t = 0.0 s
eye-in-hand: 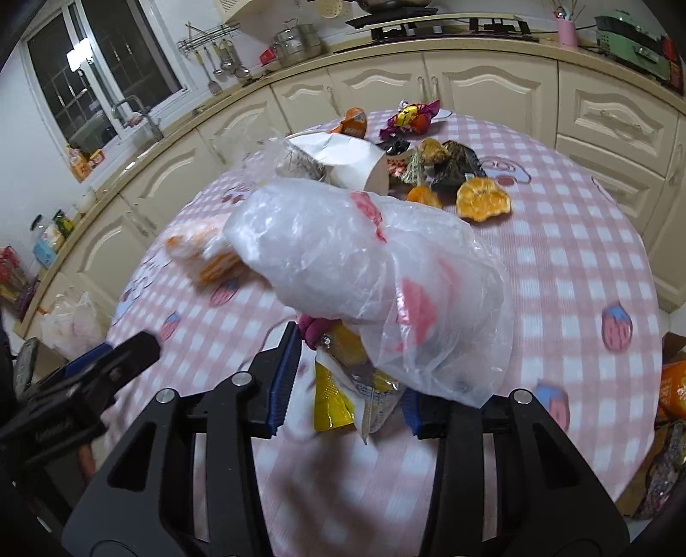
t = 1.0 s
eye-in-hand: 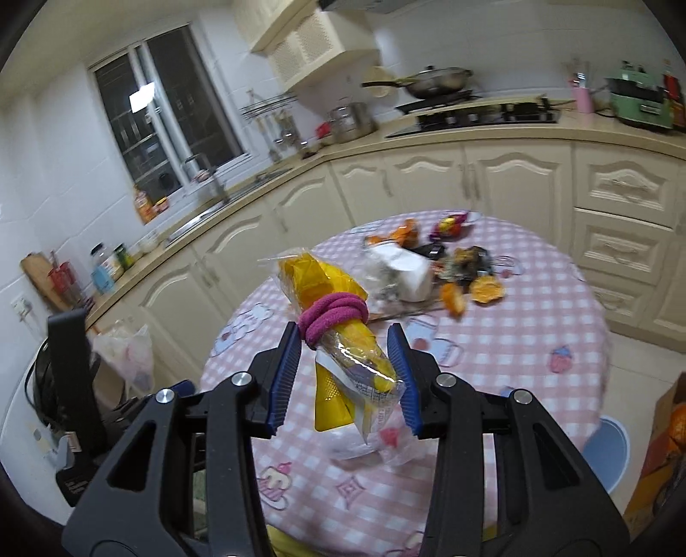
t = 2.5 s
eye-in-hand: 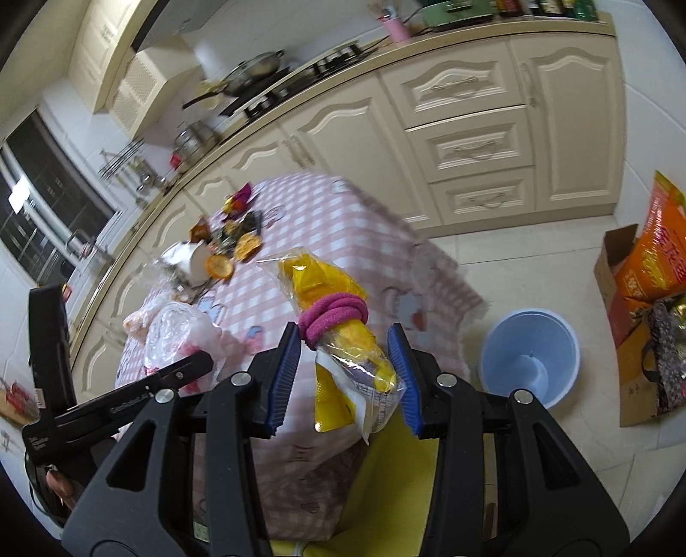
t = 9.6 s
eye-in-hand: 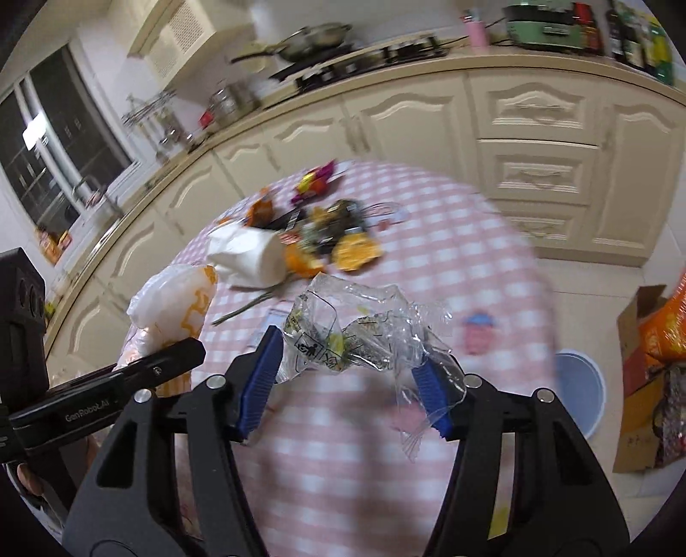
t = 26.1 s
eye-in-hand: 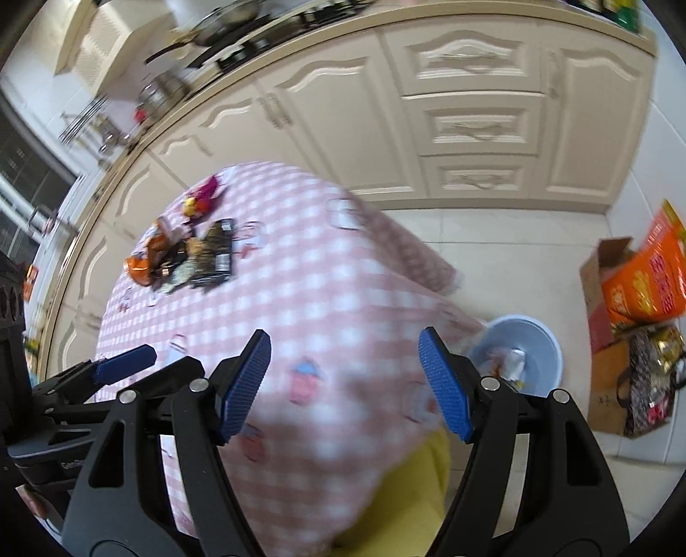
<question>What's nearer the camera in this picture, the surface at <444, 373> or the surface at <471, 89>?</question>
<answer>The surface at <444, 373> is in front.</answer>
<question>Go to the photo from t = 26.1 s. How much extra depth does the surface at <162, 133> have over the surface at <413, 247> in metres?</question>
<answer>Roughly 0.524m farther from the camera.</answer>
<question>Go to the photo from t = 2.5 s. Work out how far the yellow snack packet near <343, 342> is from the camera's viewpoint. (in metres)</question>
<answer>About 0.110m from the camera.</answer>
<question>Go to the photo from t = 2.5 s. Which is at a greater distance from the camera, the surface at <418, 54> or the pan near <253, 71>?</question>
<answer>The pan near <253, 71>, it's more distant.</answer>
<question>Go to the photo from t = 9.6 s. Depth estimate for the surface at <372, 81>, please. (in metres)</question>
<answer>Around 0.648m.</answer>
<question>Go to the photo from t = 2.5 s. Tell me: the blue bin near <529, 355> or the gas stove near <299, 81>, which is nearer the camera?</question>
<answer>The closer one is the blue bin.</answer>
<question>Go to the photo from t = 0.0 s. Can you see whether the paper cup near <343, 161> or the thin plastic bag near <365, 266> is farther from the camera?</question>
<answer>Probably the paper cup.</answer>
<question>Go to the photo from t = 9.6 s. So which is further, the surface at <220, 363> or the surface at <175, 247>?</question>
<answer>The surface at <175, 247>, it's more distant.</answer>
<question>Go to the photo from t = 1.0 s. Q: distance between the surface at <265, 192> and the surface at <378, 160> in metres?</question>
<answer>Close to 0.563m.</answer>
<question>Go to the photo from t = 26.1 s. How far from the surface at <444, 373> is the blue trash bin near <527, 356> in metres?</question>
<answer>About 0.727m.</answer>
